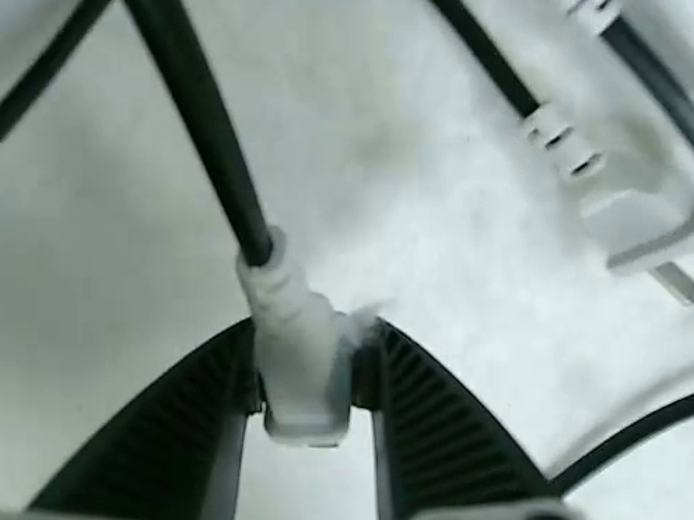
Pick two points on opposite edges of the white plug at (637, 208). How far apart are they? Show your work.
Real size ≈ 2.3 cm
Edges: (608, 267), (661, 164)
Size in pixels = sqrt((661 - 608)^2 + (267 - 164)^2) = 116 px
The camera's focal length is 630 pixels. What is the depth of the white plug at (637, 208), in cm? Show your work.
Distance from the camera = focal length * real size / size in pixels = 630 * 2.3 / 116 = 12.5 cm
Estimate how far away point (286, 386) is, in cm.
12.1
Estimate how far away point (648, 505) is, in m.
0.163
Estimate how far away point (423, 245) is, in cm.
13.8
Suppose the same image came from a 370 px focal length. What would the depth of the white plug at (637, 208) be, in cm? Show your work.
Distance from the camera = focal length * real size / size in pixels = 370 * 2.3 / 116 = 7.3 cm
